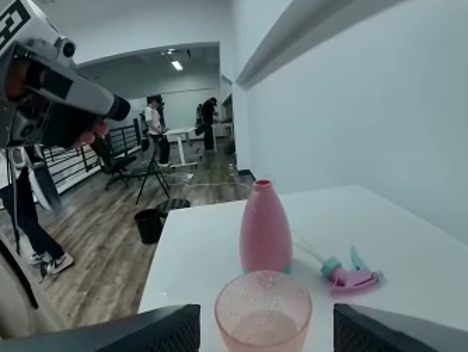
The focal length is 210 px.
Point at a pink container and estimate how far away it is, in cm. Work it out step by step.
Pixel: (264, 247)
Opposite edges: (241, 226), (287, 226)
Size in the image = 287 - 241 = 46 px
True size ≈ 6.5 cm
Distance = focal length × true size / size in the image = 210 × 6.5 / 46 = 29.7 cm
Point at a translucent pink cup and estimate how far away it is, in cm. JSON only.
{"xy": [261, 312], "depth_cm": 19.7}
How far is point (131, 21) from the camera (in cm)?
231.4
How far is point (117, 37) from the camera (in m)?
2.345
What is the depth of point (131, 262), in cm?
154.2
